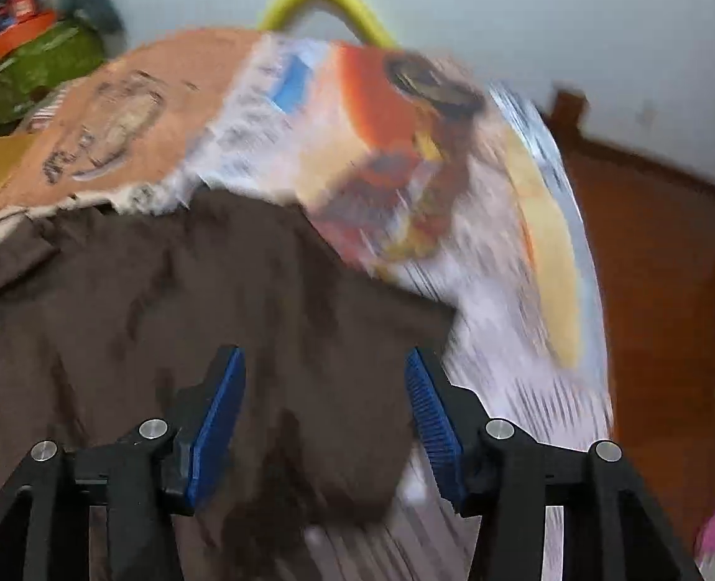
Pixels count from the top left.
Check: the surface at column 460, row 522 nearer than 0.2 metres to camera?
yes

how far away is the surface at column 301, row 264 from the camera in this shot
~21.8 centimetres

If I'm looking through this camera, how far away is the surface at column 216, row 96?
~45.2 centimetres

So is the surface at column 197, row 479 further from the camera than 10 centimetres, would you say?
no

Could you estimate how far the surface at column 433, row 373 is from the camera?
~10.1 centimetres

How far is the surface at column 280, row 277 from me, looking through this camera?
~21.3 centimetres

